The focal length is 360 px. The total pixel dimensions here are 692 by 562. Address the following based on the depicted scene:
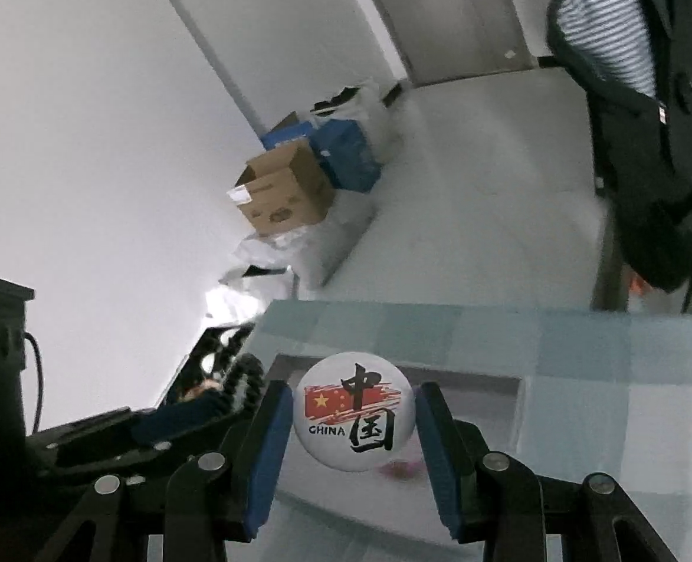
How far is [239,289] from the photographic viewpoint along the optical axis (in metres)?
1.08

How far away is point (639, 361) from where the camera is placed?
187 millimetres

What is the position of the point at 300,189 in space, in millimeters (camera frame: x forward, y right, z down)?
(1061, -136, -275)

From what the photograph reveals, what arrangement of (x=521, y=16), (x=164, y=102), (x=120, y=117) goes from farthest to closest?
(x=521, y=16) → (x=164, y=102) → (x=120, y=117)

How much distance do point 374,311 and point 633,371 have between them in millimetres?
236

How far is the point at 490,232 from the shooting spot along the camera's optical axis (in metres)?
0.96

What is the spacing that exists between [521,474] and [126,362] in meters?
1.11

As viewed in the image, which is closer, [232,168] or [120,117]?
[120,117]

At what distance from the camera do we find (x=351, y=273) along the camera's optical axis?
43.30 inches

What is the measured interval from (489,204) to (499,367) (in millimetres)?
913

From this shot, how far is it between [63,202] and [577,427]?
1119mm

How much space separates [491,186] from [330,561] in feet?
3.76

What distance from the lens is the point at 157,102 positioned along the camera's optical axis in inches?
36.85

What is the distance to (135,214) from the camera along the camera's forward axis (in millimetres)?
933

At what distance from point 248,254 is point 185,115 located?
527 millimetres

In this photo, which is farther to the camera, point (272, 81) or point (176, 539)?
point (272, 81)

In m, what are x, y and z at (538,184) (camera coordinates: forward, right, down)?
(1.005, 0.602, -0.309)

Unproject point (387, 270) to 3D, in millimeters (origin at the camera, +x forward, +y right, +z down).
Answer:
(1037, 120, -30)

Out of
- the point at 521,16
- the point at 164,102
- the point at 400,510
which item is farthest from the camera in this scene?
the point at 521,16

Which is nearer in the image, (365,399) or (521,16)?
(365,399)

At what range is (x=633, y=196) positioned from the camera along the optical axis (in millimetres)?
312

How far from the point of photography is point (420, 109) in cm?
185.8

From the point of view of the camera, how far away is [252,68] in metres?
1.25
